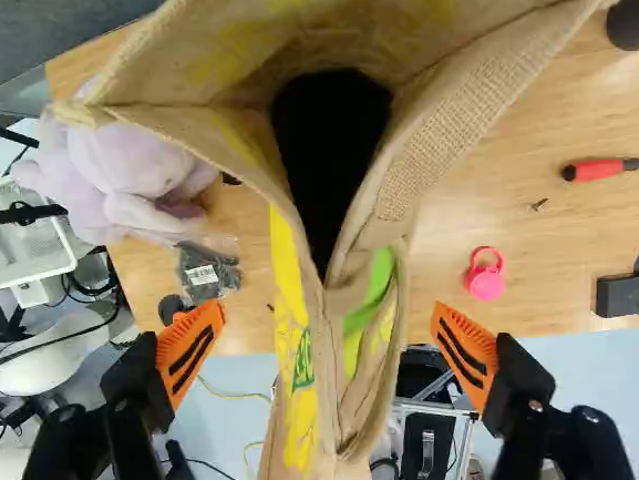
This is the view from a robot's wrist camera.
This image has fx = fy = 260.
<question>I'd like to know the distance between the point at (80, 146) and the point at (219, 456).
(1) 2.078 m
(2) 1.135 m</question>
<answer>(1) 2.078 m</answer>
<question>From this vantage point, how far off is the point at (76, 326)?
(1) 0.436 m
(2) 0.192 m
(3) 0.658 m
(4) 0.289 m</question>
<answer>(3) 0.658 m</answer>
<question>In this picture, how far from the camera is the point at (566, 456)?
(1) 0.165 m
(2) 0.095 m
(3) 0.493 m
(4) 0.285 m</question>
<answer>(2) 0.095 m</answer>
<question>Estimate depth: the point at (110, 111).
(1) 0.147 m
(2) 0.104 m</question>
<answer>(2) 0.104 m</answer>
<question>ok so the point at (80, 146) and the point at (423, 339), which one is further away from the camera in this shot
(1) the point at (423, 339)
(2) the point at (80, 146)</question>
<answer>(1) the point at (423, 339)</answer>
